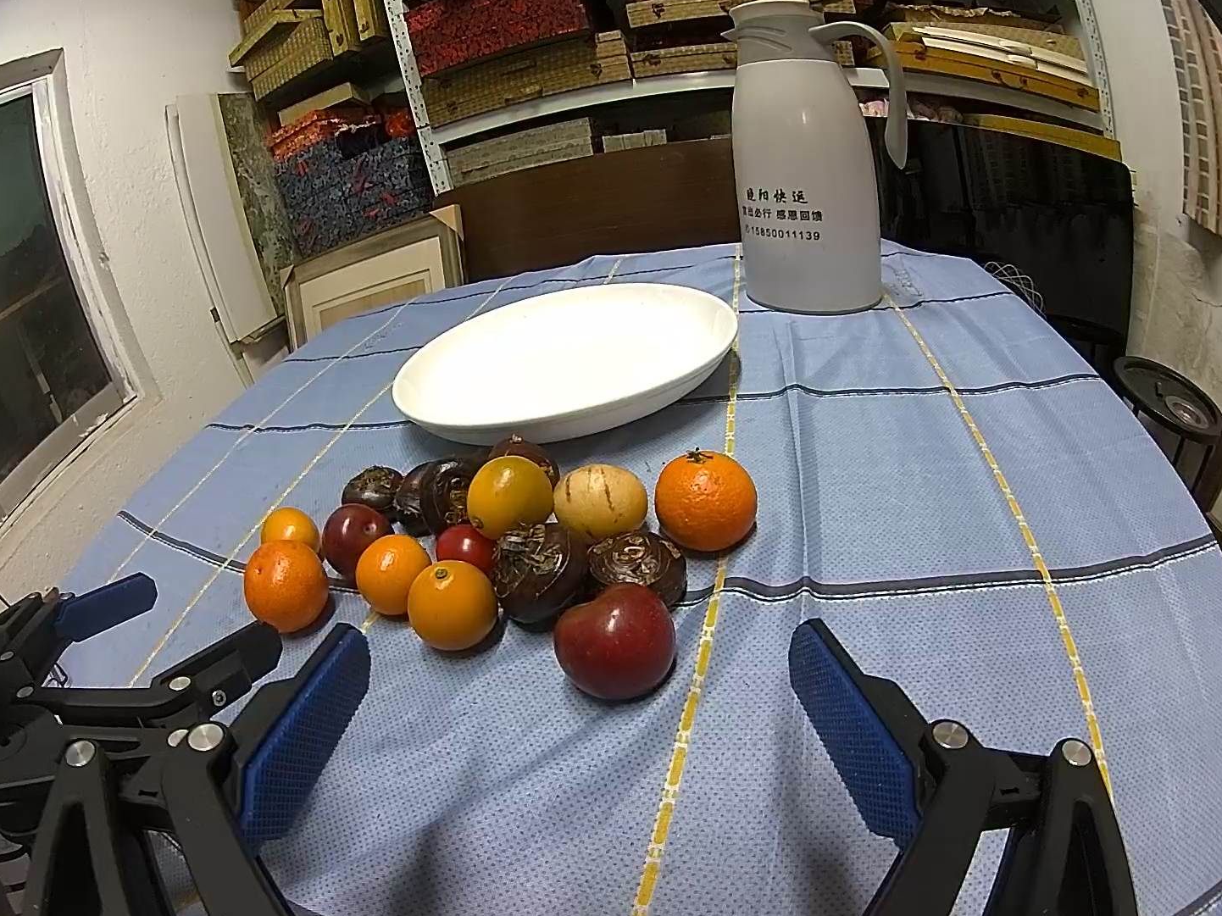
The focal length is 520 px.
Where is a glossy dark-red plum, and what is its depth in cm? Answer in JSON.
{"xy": [615, 641], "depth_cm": 15.8}
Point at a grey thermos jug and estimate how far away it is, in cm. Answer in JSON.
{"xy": [808, 157], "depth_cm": 34.1}
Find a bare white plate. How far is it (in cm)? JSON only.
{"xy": [571, 364], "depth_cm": 40.6}
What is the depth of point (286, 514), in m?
0.27
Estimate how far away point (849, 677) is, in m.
0.09
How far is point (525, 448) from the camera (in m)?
0.26
